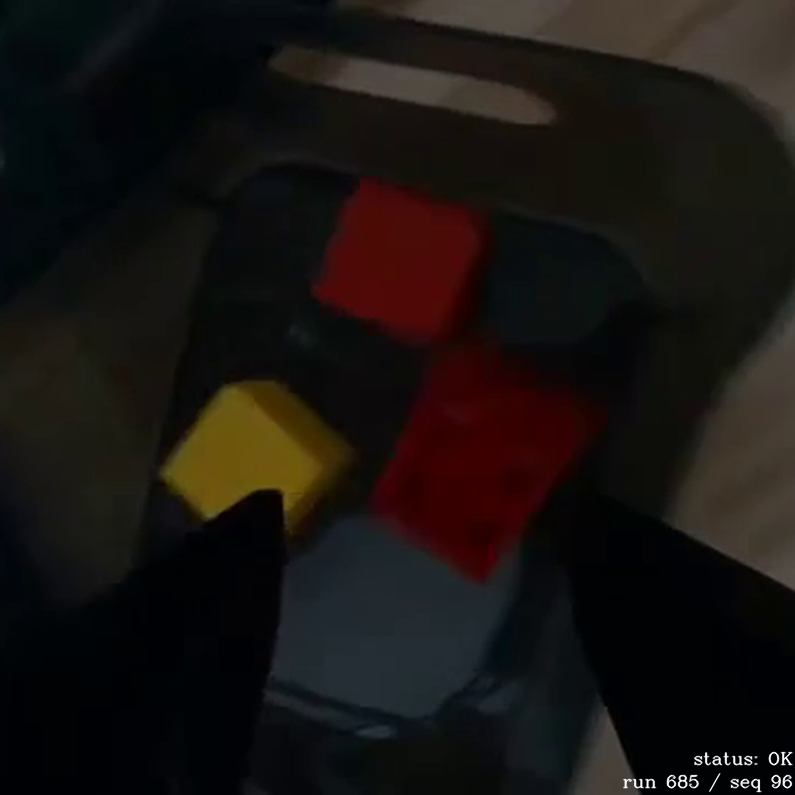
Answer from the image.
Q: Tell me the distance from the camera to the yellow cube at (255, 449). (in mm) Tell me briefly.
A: It's about 162 mm away.
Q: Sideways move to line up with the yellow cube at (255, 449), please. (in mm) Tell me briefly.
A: Maybe 35 mm left.
